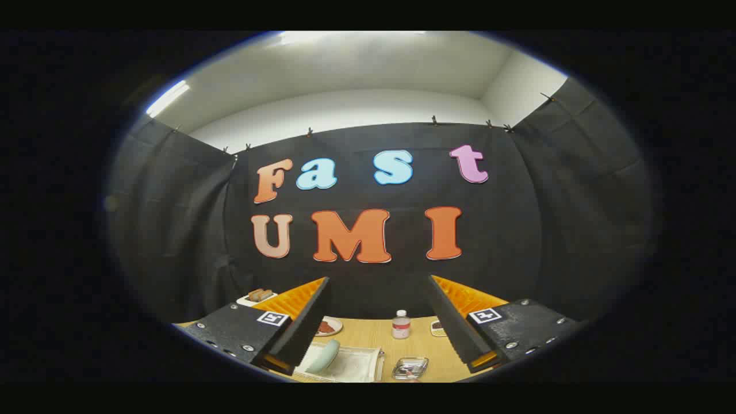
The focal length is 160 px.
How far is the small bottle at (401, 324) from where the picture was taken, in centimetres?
Roughly 48.3 centimetres from the viewpoint.
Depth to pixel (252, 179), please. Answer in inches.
About 34.0 inches.
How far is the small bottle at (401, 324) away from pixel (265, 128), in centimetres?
The distance is about 173.9 centimetres.
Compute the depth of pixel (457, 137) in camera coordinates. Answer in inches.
Approximately 30.6 inches.
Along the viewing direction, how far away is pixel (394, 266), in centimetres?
I'd estimate 68.9 centimetres.
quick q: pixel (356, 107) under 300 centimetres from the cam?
Yes
